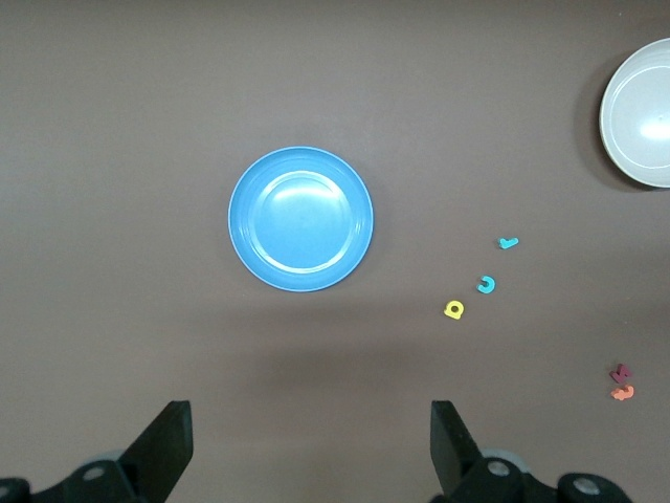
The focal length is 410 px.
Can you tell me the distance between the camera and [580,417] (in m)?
0.61

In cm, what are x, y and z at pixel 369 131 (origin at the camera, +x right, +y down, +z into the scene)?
(4.3, -17.4, 56.7)

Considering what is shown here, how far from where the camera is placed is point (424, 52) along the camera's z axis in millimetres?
556

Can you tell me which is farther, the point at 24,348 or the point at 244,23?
the point at 24,348

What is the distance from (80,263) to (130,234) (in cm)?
8.6

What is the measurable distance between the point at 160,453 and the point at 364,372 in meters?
0.50

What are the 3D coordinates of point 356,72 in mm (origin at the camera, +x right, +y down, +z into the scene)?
(25, -253, 558)

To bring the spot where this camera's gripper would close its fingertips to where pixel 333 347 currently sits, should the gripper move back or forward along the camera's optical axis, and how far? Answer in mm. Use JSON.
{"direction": "forward", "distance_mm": 433}

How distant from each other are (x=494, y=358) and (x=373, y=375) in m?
0.18

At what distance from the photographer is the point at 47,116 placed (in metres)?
0.56

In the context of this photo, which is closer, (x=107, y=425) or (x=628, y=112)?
(x=628, y=112)

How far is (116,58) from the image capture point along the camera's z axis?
55.1 centimetres

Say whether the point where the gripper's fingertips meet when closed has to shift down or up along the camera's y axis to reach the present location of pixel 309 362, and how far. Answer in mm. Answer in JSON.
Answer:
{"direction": "down", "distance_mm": 94}

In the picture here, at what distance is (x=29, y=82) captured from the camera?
21.77 inches

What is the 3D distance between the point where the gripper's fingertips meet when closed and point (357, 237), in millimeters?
415

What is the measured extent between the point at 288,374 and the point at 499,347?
1.039 ft

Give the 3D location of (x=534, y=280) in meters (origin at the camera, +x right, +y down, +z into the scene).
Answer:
(0.287, 0.035, 0.592)

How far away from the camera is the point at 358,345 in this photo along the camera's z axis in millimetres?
597

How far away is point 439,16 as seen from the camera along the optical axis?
55.2 cm

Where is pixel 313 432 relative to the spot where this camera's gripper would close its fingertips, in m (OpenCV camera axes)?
(-0.027, 0.203, 0.446)

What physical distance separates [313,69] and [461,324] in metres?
0.42

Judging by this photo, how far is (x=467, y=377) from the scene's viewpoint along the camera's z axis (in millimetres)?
605

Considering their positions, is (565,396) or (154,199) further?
(565,396)

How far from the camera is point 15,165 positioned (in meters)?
0.56

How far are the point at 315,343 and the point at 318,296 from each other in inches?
2.77
